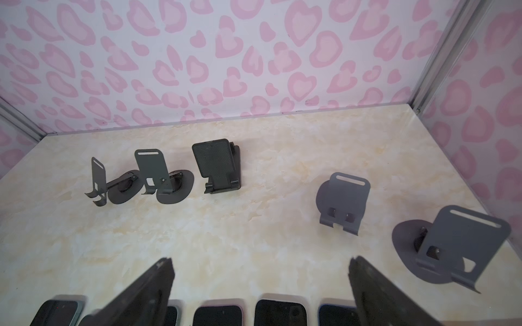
Does the grey stand at (341, 197) stretch wider than 200 millimetres?
a. No
b. Yes
a
Need depth of the phone at (274, 313) from the camera.
a. 175 millimetres
b. 347 millimetres
c. 489 millimetres
d. 246 millimetres
d
Guess how far the grey stand at (341, 197) is from the lens.
a. 805 millimetres
b. 289 millimetres
c. 572 millimetres
d. 407 millimetres
b
